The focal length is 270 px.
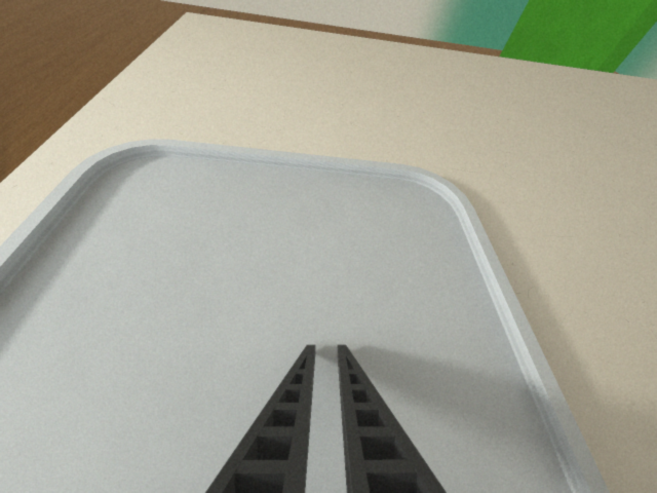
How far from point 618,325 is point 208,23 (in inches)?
22.85

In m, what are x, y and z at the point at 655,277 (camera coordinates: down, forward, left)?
(0.022, 0.195, -0.234)

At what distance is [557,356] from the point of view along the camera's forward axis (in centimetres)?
14.8

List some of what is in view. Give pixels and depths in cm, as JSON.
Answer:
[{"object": "tray", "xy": [228, 299], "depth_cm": 14.2}]

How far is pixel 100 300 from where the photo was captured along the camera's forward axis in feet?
0.437

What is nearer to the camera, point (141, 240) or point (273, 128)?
point (141, 240)

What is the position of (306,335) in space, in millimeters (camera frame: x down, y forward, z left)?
(44, 135, 11)

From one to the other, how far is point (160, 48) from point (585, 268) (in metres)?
0.484

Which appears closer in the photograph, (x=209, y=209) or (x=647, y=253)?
(x=209, y=209)

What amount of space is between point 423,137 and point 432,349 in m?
0.220

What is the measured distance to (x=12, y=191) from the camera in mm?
171

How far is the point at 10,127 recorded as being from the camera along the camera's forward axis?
1.547m

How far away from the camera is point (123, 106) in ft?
0.806

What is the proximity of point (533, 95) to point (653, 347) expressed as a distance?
1.248 feet

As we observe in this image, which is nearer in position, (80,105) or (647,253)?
(647,253)

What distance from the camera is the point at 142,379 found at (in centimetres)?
11.5

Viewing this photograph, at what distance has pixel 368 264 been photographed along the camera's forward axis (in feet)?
0.547

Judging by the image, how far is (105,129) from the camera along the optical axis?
221mm
